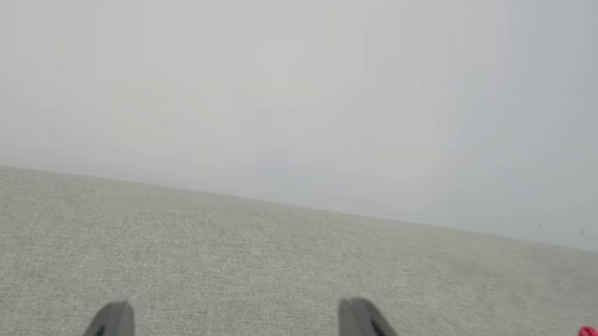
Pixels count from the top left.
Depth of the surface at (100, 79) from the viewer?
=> 53.9 cm
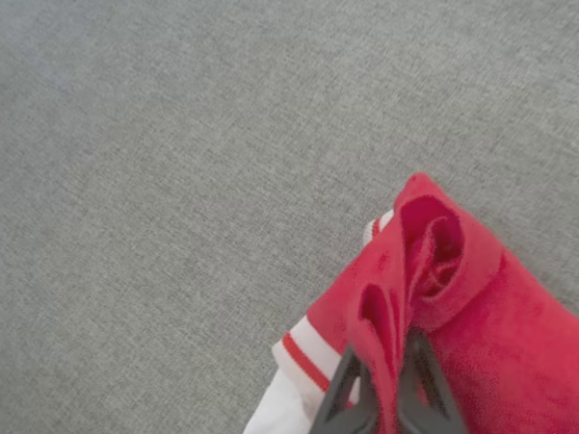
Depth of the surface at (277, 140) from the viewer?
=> 19.6 cm
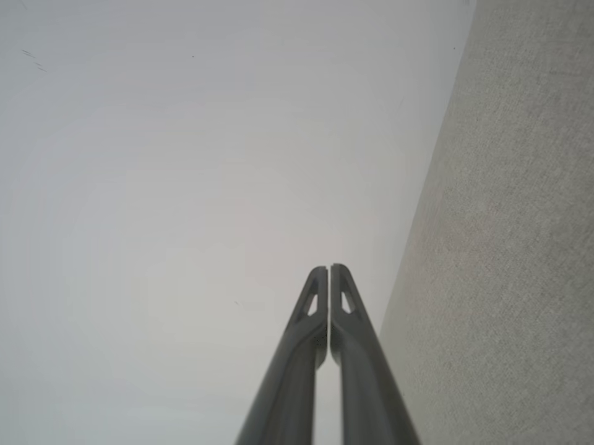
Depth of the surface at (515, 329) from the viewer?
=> 18.9 cm
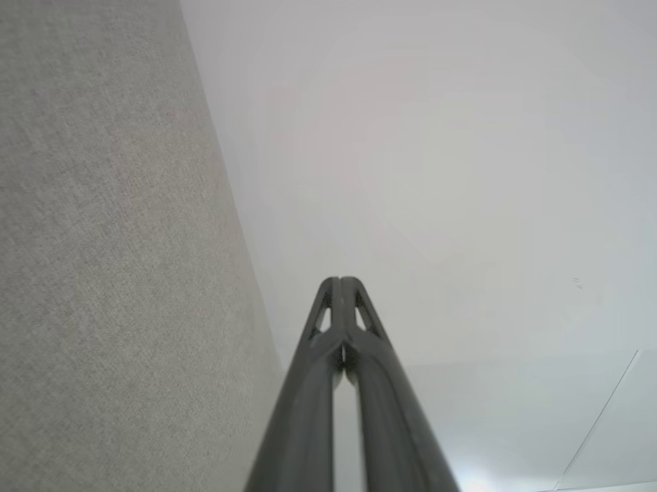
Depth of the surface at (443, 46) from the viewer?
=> 43.9 cm
